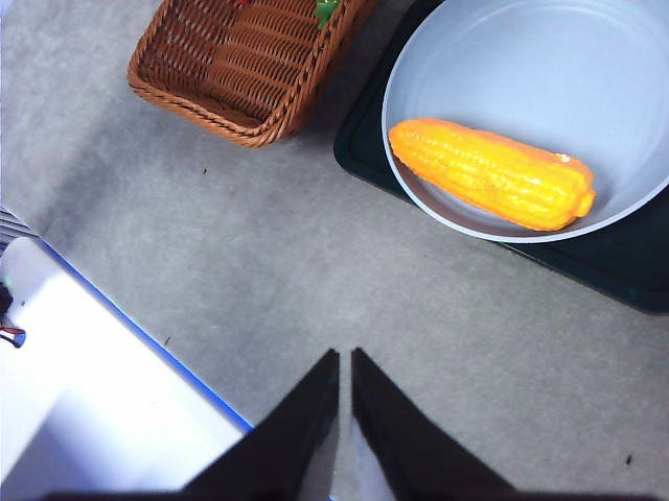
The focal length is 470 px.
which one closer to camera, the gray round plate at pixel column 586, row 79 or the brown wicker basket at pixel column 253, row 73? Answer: the gray round plate
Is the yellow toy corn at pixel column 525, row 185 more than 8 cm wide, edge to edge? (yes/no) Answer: no
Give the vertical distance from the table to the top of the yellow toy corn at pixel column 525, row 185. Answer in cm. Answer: 4.9 cm
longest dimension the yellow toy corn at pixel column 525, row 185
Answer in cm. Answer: 13.2 cm
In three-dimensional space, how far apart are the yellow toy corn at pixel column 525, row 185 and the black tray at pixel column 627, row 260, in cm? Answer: 7.8 cm
